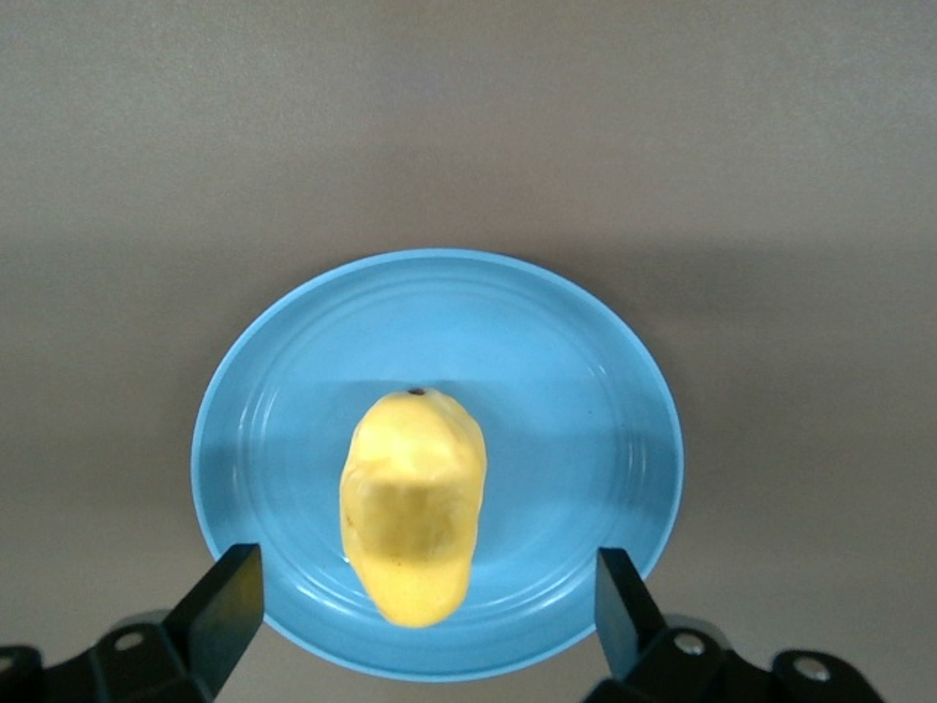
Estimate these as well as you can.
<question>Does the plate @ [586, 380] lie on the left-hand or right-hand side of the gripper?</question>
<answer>Right, that's it.</answer>
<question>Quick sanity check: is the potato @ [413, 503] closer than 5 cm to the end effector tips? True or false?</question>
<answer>True.</answer>
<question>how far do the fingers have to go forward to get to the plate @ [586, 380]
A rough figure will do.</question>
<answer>7 cm from the fingertips.</answer>
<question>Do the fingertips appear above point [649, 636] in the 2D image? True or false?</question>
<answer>True.</answer>
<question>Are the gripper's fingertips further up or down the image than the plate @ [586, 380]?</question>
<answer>The gripper's fingertips are further down in the image.</answer>
